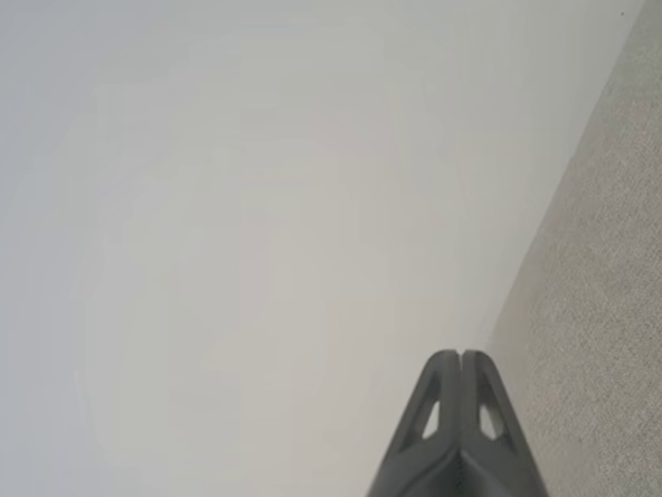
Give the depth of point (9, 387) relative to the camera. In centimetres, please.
68.0
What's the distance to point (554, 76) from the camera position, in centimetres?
51.5
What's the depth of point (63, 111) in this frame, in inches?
21.8
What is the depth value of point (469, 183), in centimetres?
56.8
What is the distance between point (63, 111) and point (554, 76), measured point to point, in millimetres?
453
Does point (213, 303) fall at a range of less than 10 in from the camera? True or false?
false
